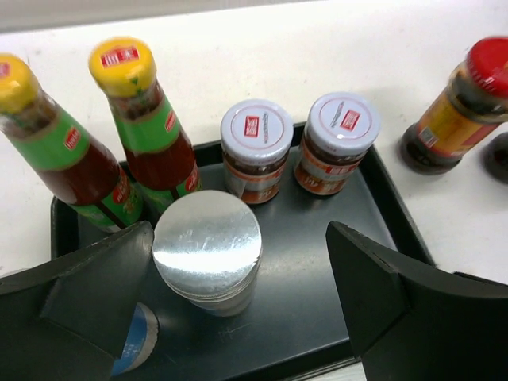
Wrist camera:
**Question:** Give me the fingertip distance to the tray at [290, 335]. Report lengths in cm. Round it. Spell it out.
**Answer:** eighteen centimetres

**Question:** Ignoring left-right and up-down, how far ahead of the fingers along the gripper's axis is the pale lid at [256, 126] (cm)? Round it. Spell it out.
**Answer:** thirteen centimetres

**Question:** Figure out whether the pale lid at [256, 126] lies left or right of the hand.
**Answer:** right

